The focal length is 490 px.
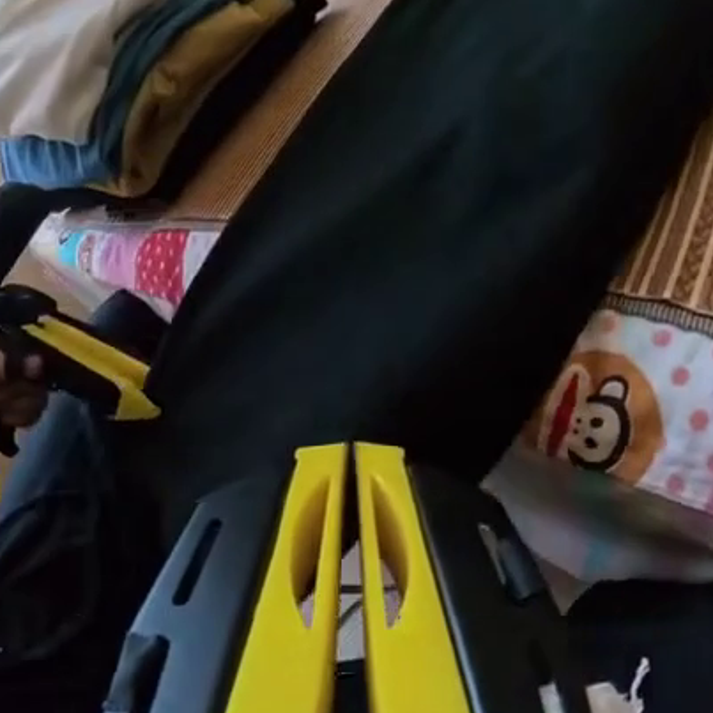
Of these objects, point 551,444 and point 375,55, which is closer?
point 551,444

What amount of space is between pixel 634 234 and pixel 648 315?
0.046 meters

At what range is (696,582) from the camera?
0.617 feet

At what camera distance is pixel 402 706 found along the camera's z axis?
2.20 inches

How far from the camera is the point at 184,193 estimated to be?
0.487 metres

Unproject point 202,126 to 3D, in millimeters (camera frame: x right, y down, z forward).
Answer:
(-157, -247, 489)

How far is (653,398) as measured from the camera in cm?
18.7

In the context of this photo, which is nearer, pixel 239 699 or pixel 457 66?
pixel 239 699

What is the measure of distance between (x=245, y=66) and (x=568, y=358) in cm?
46.7

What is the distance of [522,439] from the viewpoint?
229 mm

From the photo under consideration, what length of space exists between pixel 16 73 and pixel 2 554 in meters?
0.442

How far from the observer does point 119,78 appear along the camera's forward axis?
406 mm

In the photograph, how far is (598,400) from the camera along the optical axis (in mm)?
204

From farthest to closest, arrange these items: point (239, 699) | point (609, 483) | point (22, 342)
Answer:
point (22, 342) > point (609, 483) > point (239, 699)

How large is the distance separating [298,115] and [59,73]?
0.225 m

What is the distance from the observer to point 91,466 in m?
0.364

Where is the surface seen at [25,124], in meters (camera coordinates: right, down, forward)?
(-0.302, -0.232, 0.387)

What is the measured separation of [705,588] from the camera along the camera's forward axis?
0.182 meters

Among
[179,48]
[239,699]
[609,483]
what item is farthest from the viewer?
[179,48]

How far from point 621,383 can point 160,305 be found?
0.430 metres

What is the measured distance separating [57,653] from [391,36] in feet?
1.702

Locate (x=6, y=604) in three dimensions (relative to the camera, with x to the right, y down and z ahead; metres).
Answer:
(-0.263, 0.171, 0.280)

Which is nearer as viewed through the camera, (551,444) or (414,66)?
(551,444)
